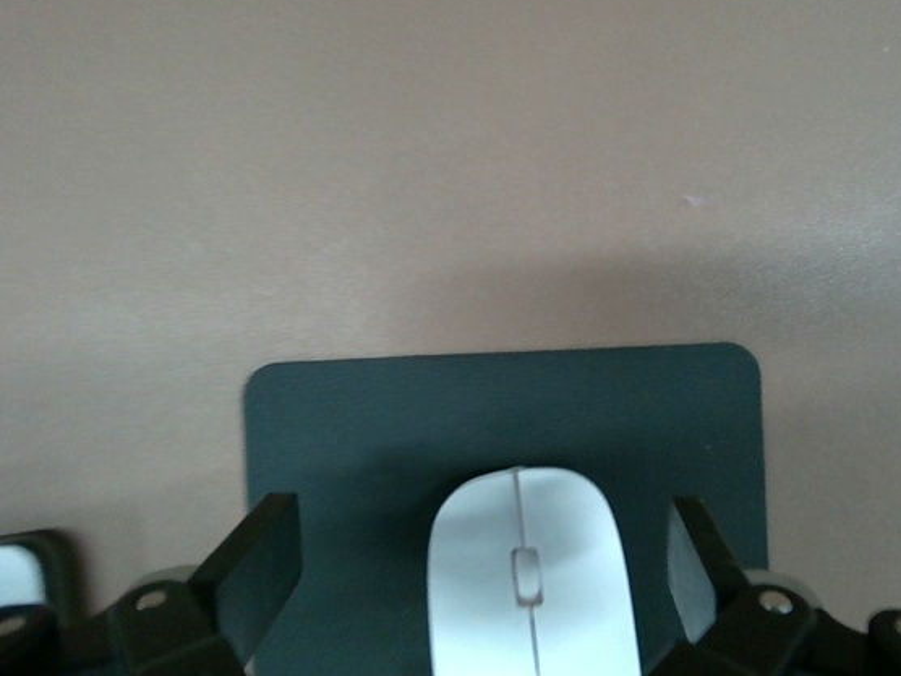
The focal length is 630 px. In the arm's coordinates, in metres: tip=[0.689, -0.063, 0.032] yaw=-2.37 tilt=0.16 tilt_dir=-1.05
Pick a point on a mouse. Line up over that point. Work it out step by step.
Mouse: at (527, 573)
Spot straight below the gripper: (485, 513)
Offset right in the image ≈ 0.012 m
Offset up in the image ≈ -0.015 m
Image right, in the arm's axes = (cos(yaw), sin(yaw)) = (cos(-2.37), sin(-2.37)) = (-0.717, -0.697)
Image up, in the arm's axes = (-sin(yaw), cos(yaw)) = (0.697, -0.717)
Move = offset right * image right + offset up * image up = 0.012 * (-0.717, -0.697) + (-0.015) * (0.697, -0.717) = (-0.019, 0.002) m
Goal = tip + move = (0.689, -0.063) + (-0.019, 0.002) = (0.670, -0.061) m
Distance to move = sqrt((-0.019)^2 + 0.002^2) = 0.019 m
Lined up already (within 0.02 m)? 0.019 < 0.02, so yes
